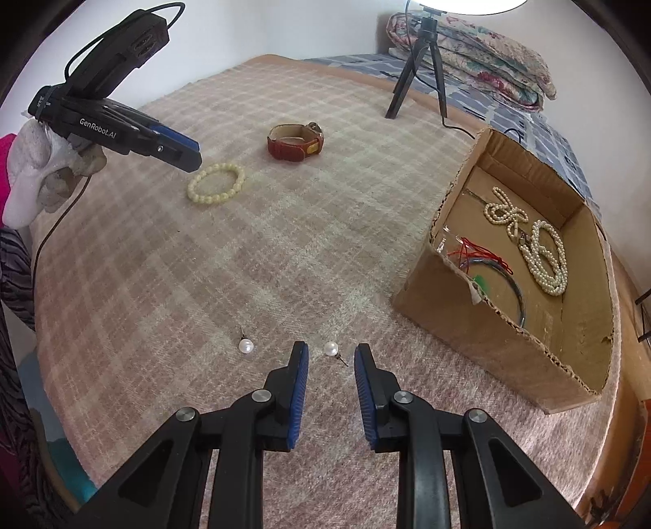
Need the farther of the spot at pixel (x=203, y=107) and the spot at pixel (x=298, y=396) from the camera. Reply in plain English. It would be the spot at pixel (x=203, y=107).
What's the range from the camera to the spot at pixel (x=440, y=88)? Answer in millimetres. Reply in plain English. Roughly 299 millimetres from the viewpoint.
What's the length of the vector from the spot at pixel (x=205, y=242) to the spot at pixel (x=298, y=396)? Answer in millimetres. Reply in plain English. Around 148 millimetres.
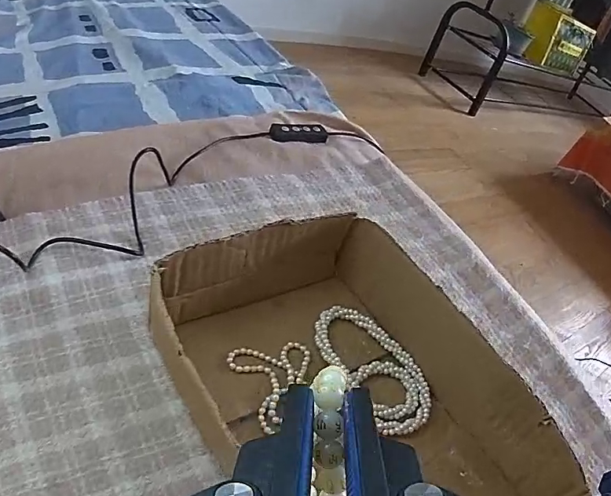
Need the farther of the spot at pixel (x=546, y=7) and the spot at pixel (x=195, y=100) from the camera. Reply in plain English. It would be the spot at pixel (x=546, y=7).
What's the range from the camera to the spot at pixel (x=595, y=16)? Answer in millimetres. Reply in plain English. Roughly 1867 millimetres from the viewpoint.
What's the length of the vector from the spot at pixel (x=546, y=7) to the spot at pixel (x=149, y=410)? Answer in millimetres. Reply in plain English. Around 2168 millimetres.
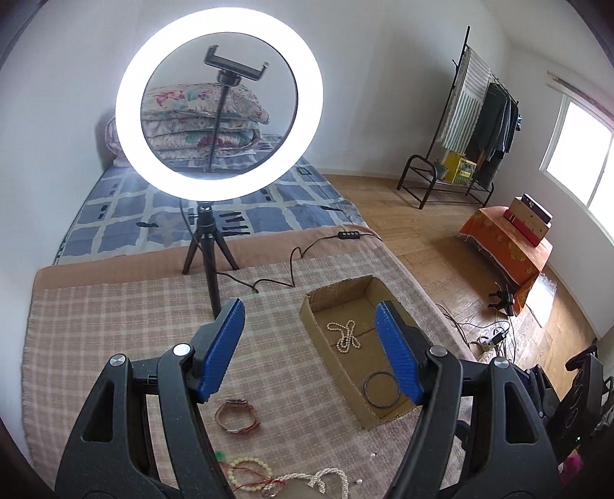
Need the farther of the spot at pixel (x=416, y=375) and the spot at pixel (x=108, y=261) from the camera. Reply in plain English. It would be the spot at pixel (x=108, y=261).
What's the range from the camera to the spot at pixel (x=367, y=179)? Answer in millimetres. Reply in plain English. Roughly 2007 millimetres from the viewpoint.
What's the length of the vector from the spot at pixel (x=422, y=210) to the spot at pixel (x=437, y=399)? Answer in millimetres. Reply in plain English. Around 1996 millimetres.
